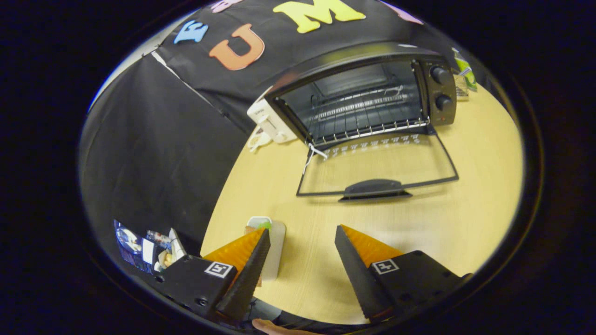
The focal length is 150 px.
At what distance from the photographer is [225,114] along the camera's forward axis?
831 mm

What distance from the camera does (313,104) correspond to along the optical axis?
35.3cm

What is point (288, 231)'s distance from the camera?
0.260 metres

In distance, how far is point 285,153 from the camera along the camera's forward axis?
0.437 meters

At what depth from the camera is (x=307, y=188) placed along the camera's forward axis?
0.305 m

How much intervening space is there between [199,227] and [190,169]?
414 millimetres

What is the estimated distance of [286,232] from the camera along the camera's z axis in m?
0.260

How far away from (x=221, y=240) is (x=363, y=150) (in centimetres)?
45.1

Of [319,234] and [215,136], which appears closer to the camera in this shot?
[319,234]

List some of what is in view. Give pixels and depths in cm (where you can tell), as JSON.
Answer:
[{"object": "black toaster oven", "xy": [372, 93]}, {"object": "wooden table", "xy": [465, 209]}, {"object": "white tray", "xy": [274, 246], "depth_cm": 22.7}, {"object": "white appliance", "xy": [270, 123], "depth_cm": 38.3}, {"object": "wire rack", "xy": [368, 118]}]

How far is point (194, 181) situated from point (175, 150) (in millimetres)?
245

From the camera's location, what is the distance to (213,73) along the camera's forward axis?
1.901ft

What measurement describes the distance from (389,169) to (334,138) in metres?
0.134

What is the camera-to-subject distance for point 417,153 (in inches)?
8.62

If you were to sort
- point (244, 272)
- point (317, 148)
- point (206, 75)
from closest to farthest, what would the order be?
point (244, 272), point (317, 148), point (206, 75)

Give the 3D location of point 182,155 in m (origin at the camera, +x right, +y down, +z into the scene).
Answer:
(-0.689, -0.123, 0.677)

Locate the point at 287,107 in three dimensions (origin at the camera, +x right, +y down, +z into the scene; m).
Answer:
(-0.026, -0.140, 0.257)

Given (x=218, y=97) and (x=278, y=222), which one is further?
(x=218, y=97)
